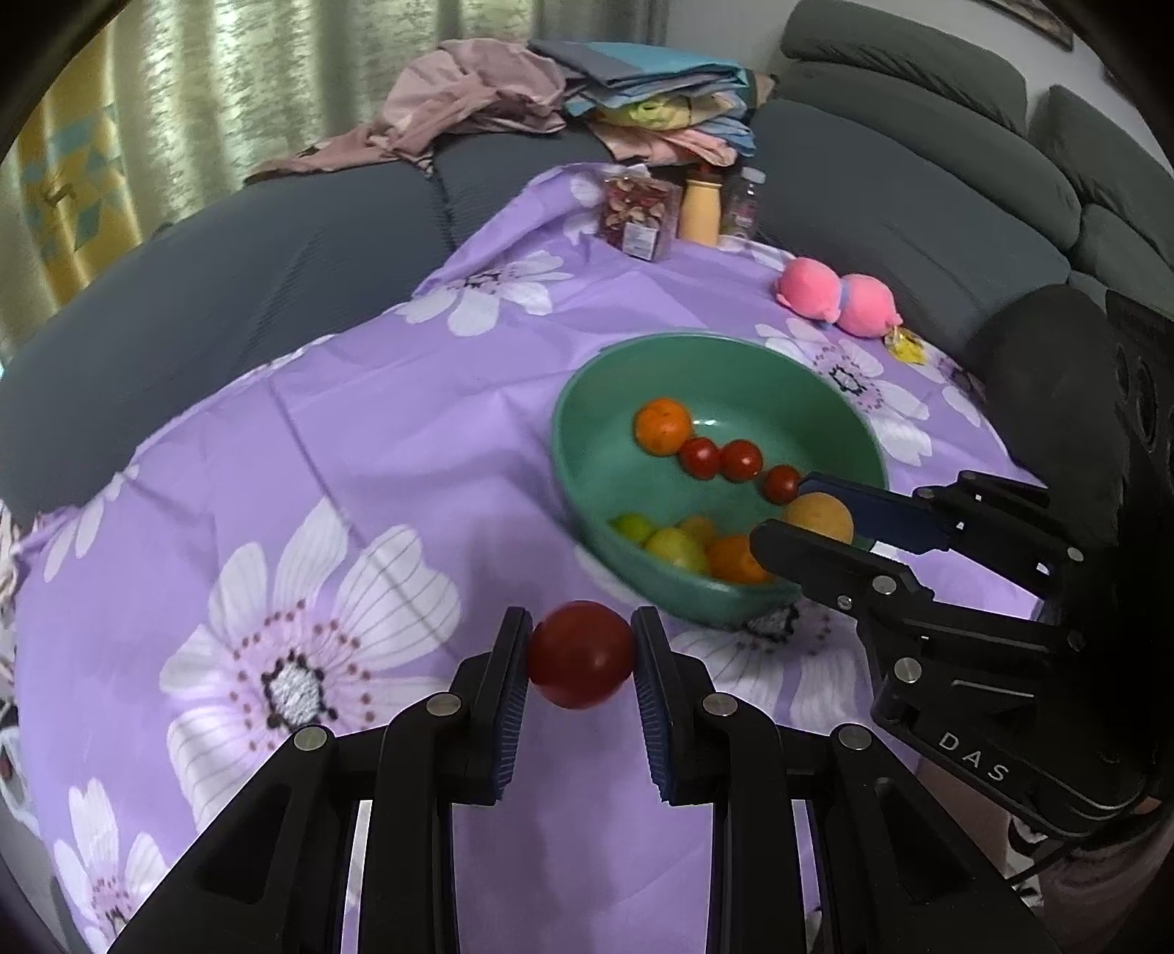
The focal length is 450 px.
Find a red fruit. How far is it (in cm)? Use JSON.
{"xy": [739, 455], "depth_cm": 30.1}
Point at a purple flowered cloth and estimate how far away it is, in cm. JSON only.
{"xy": [336, 528], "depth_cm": 25.7}
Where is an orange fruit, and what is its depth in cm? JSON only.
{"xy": [662, 425], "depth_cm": 31.0}
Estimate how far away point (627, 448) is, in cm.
32.8
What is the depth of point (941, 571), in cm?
27.1
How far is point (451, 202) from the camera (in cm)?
47.4
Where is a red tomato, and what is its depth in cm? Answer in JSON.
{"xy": [585, 647], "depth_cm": 10.2}
